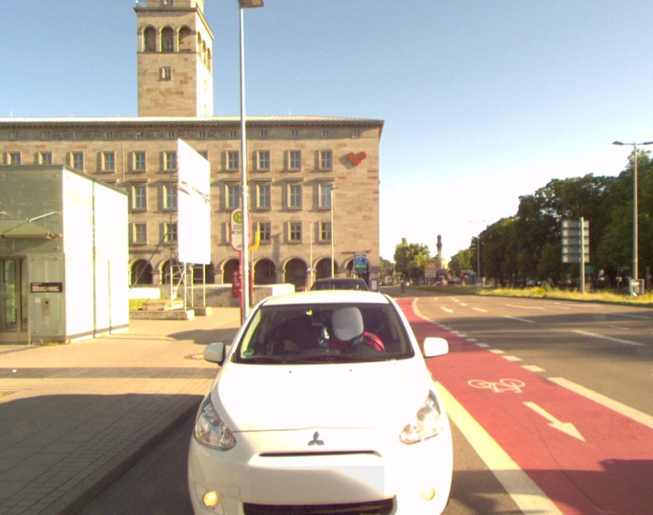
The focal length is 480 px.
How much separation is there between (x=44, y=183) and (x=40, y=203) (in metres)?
0.48

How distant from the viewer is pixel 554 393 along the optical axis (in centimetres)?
656

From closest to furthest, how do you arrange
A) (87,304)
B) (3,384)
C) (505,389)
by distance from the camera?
(505,389) < (3,384) < (87,304)

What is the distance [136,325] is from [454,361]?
12.1 meters

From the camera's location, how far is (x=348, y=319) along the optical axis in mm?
4105

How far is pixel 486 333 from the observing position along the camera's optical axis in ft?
45.3

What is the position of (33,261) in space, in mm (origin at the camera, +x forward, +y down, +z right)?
(11777, 132, -6780)

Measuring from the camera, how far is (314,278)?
5621cm

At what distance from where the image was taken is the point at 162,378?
26.4 ft

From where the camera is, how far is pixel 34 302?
463 inches

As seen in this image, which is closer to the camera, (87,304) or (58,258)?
(58,258)

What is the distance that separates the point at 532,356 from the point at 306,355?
22.3ft

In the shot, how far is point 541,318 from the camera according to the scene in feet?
58.6

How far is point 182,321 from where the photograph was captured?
62.6 ft

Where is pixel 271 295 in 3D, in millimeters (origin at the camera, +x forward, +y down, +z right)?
(28269, 2255, -3113)

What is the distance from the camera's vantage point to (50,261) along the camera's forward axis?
1175 centimetres

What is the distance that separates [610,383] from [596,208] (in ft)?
254

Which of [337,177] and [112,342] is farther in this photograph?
[337,177]

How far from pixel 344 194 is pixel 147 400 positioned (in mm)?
50829

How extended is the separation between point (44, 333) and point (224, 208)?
46252 millimetres

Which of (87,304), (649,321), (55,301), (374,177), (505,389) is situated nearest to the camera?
(505,389)

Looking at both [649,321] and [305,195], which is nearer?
[649,321]

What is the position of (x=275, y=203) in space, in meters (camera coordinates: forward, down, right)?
(56.84, -6.16, -5.69)
